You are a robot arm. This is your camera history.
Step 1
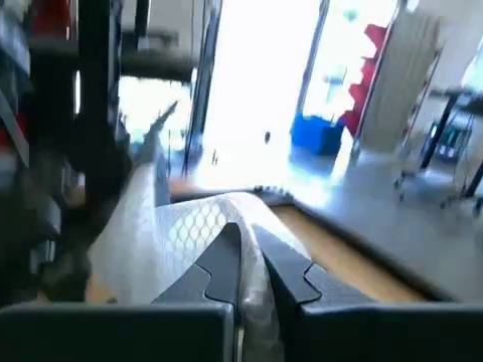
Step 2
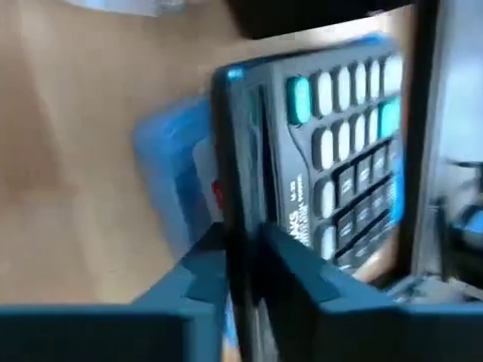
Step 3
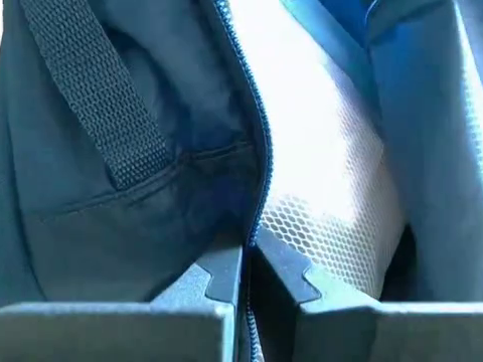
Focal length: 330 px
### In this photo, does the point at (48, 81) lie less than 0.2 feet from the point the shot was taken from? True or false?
False

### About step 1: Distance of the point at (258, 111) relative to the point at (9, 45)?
13.3 feet

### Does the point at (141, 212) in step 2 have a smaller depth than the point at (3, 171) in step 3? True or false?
False

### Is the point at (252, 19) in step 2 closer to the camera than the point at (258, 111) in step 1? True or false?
True

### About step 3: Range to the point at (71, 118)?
0.3 feet

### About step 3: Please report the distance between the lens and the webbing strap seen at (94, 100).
0.3 feet

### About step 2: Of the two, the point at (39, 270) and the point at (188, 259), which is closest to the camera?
The point at (188, 259)

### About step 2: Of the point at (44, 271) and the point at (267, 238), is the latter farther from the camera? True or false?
False

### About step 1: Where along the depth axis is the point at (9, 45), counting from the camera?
0.7 feet

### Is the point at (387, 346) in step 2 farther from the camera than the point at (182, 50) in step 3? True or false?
False

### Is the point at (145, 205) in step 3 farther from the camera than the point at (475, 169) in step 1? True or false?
False

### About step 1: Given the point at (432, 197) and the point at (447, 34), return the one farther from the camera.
The point at (447, 34)

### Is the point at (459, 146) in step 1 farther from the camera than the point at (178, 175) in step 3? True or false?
True

